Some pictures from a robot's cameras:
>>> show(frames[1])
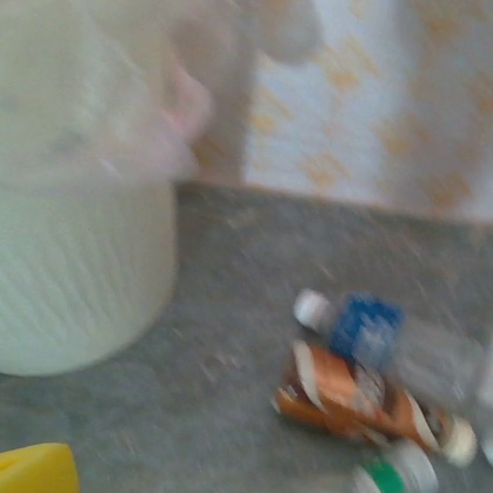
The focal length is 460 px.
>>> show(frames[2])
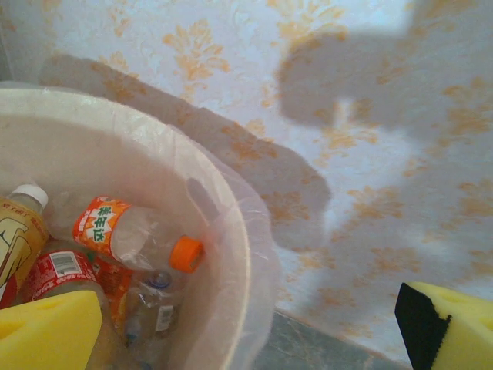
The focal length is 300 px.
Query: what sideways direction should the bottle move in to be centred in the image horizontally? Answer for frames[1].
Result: Left
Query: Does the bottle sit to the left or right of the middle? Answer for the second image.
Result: Left
